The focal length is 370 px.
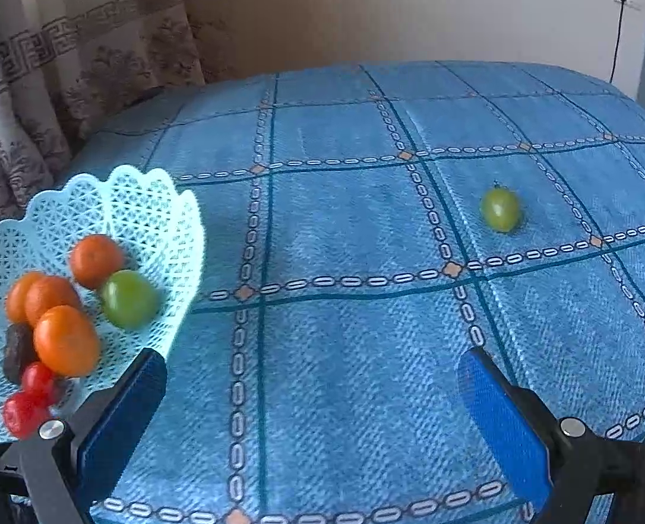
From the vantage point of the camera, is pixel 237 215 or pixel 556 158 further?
pixel 556 158

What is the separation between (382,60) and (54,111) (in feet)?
3.213

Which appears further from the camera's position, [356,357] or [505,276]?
[505,276]

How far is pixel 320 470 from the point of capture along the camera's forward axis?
0.142m

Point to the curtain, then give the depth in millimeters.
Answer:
(63, 57), 315 millimeters

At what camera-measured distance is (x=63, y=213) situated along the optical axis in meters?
0.228

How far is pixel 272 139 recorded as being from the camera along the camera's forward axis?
33.0 cm

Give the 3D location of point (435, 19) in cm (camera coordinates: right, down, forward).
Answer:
(36.0, -75.3, 92.7)

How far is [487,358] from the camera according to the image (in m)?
0.102

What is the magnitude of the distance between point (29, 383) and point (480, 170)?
1.174 feet

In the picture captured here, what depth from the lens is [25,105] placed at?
261mm

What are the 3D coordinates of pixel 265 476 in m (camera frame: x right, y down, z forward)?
(-0.024, 0.095, 0.141)

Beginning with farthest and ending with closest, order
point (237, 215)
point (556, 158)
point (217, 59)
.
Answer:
point (217, 59) → point (556, 158) → point (237, 215)

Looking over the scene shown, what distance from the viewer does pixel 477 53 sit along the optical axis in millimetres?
997

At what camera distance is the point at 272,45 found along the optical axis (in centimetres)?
98.1

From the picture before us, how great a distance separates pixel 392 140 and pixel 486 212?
0.129 m

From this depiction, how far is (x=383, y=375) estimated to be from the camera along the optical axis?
174mm

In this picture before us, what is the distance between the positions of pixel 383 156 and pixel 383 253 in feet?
0.376
